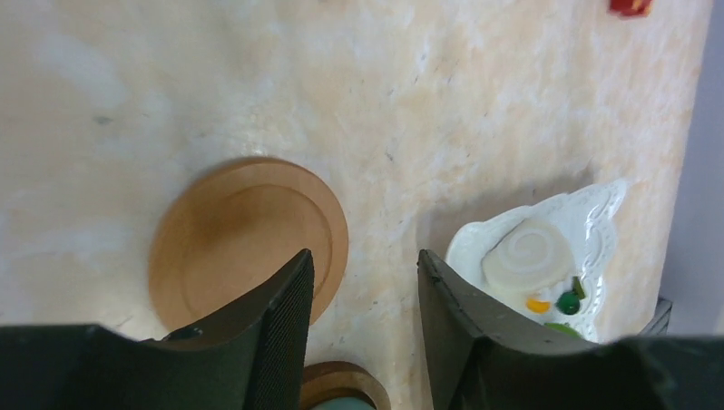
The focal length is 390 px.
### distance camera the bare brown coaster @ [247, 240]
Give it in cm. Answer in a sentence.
The bare brown coaster @ [247, 240] is at a depth of 16.8 cm.

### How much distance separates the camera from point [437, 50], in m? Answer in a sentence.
The z-distance from the camera to point [437, 50] is 0.216 m.

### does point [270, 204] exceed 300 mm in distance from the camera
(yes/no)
no

